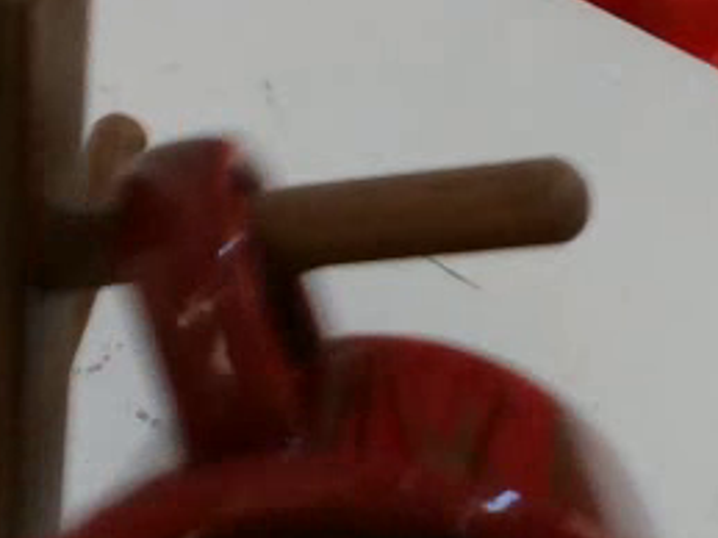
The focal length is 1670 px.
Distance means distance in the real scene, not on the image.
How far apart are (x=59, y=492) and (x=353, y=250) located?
0.095 m

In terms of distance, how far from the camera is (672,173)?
636 millimetres

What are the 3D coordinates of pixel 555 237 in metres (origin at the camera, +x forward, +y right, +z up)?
(0.177, 0.021, 0.003)

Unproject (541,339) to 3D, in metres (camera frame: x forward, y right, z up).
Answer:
(0.569, 0.062, -0.024)

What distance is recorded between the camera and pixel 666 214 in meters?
0.620

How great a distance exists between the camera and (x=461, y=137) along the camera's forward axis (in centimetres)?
63.3

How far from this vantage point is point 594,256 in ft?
1.969

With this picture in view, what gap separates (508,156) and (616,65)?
0.077m

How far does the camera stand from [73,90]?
19.5 centimetres

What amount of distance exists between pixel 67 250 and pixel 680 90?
501 mm

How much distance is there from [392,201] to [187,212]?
22 mm

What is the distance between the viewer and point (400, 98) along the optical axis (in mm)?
643

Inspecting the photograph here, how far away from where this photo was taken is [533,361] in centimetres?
56.1

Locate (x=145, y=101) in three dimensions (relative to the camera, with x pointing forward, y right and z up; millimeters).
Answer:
(621, -78, 61)

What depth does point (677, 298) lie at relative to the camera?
1.940 ft

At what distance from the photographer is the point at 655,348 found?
57.3 cm

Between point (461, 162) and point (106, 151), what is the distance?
15.73 inches
